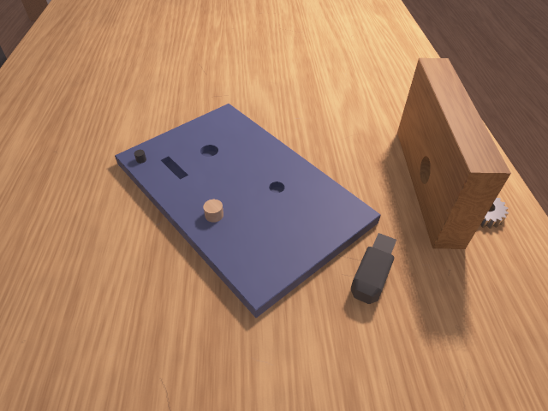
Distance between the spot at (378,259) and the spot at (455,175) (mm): 77
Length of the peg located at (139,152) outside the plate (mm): 8
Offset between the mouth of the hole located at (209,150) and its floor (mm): 7
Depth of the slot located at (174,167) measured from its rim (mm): 7
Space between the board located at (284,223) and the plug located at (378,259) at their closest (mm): 13
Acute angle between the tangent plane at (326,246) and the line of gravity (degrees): 90
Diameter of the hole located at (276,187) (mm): 13
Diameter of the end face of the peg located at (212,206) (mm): 15
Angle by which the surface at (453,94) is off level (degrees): 0
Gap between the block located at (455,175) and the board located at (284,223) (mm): 38
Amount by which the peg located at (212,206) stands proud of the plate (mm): 11
